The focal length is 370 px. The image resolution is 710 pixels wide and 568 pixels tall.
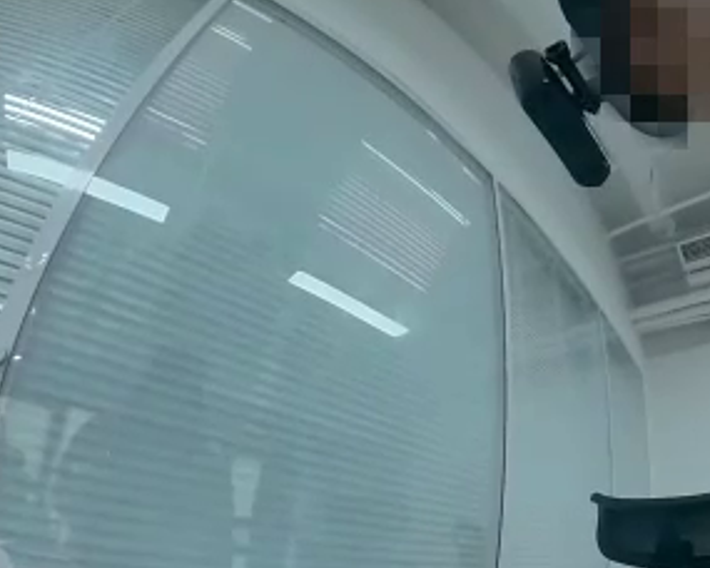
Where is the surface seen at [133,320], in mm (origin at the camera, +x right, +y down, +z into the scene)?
(-312, 35, 487)

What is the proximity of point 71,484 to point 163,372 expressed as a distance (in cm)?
19.9

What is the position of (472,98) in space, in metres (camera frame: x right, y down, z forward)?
(0.539, -0.887, 1.798)

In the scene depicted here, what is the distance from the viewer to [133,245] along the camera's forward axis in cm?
53.6

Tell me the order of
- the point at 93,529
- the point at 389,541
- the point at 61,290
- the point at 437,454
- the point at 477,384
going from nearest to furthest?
the point at 93,529, the point at 61,290, the point at 389,541, the point at 437,454, the point at 477,384

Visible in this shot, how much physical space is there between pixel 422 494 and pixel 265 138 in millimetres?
821

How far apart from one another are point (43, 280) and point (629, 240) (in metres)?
3.55

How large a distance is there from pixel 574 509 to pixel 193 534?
1.36 meters

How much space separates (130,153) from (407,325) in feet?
2.10

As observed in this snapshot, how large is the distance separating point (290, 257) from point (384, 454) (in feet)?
1.37

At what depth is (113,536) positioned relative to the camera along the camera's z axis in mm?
339

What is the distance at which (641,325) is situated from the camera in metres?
2.68

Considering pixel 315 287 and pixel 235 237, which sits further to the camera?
pixel 315 287

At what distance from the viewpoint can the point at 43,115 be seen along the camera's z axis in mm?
529

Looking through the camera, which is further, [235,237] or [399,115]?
[399,115]

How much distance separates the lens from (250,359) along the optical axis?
0.58 m

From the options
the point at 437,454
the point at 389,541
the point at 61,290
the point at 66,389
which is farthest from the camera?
the point at 437,454

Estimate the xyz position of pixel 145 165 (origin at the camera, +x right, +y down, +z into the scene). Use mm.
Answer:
(-341, -220, 609)

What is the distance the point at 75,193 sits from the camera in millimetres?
504

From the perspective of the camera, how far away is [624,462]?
5.629 feet

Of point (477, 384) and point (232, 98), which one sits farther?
point (477, 384)

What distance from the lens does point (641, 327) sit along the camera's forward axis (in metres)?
2.69

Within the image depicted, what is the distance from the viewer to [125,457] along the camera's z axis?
1.306 feet
